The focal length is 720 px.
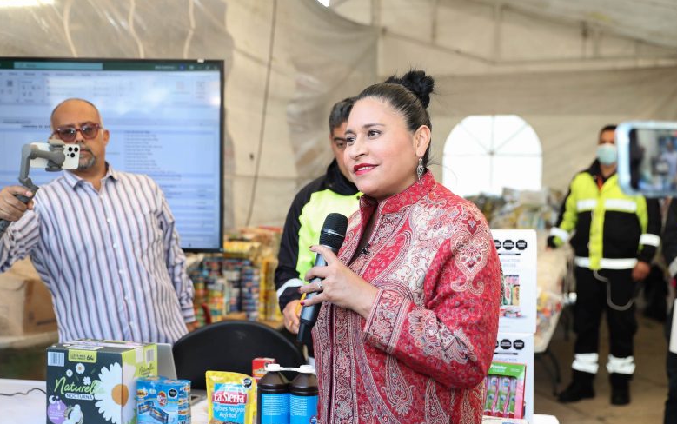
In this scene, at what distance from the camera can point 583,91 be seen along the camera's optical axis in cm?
937

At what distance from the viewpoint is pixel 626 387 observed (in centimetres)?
490

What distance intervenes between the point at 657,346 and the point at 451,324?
6.54 metres

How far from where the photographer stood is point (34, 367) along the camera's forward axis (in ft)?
10.6

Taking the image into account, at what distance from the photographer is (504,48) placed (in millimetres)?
9658

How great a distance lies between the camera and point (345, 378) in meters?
1.38

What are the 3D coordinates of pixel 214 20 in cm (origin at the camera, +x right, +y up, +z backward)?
(-73, 112, -423)

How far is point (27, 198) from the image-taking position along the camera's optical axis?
6.76 feet

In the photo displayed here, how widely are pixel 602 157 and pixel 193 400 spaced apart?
11.6ft

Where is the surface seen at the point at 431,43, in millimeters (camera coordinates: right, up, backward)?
(1261, 2293, -9831)

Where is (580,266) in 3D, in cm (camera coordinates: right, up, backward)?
(164, -37, -494)

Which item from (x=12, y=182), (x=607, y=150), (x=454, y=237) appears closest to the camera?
(x=454, y=237)

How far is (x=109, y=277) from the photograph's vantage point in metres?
2.63

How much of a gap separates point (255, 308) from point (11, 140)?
1675 millimetres

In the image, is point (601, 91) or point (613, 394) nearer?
point (613, 394)

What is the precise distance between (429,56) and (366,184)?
876cm

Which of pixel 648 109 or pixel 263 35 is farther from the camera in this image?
pixel 648 109

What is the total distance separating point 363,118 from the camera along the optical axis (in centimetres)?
143

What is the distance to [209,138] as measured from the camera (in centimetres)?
325

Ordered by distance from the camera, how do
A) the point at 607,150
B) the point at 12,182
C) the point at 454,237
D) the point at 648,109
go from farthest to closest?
the point at 648,109 → the point at 607,150 → the point at 12,182 → the point at 454,237

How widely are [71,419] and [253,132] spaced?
323cm

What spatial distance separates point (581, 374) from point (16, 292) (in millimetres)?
3615

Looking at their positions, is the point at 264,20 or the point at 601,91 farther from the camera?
the point at 601,91
